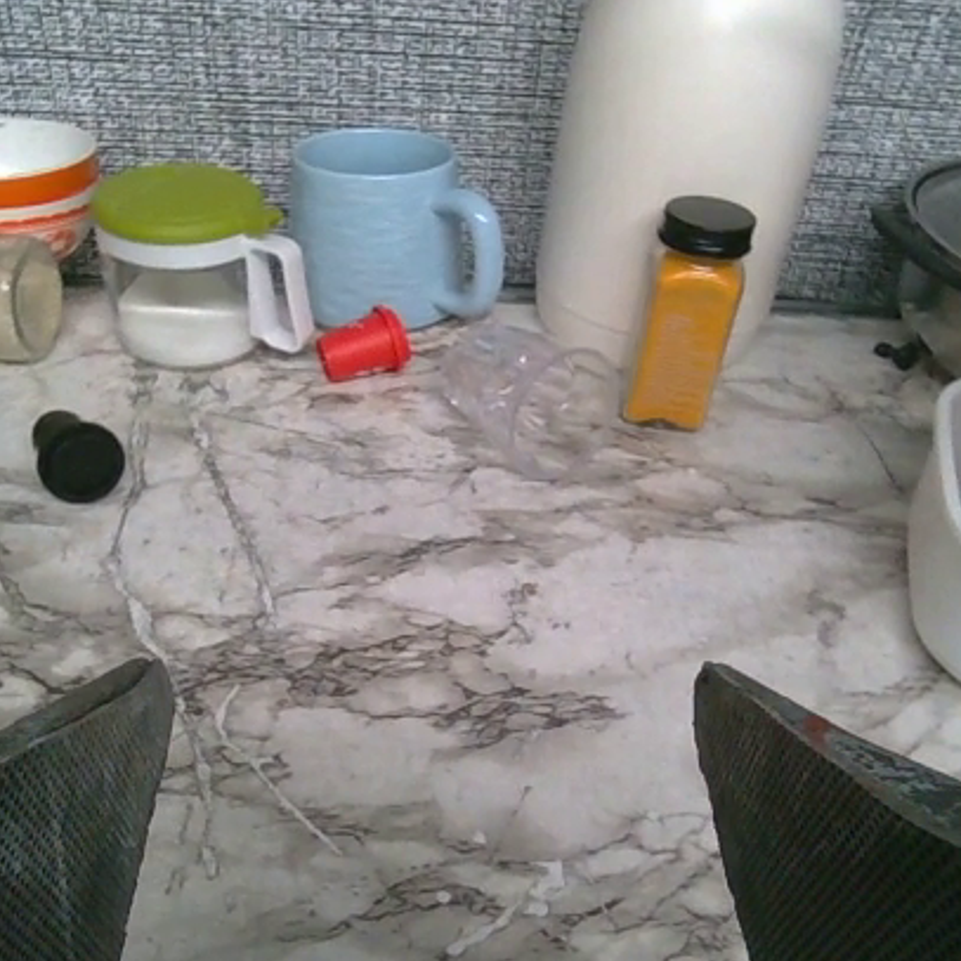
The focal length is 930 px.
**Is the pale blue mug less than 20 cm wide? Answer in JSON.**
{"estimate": true}

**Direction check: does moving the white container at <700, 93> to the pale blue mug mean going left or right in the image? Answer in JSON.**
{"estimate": "left"}

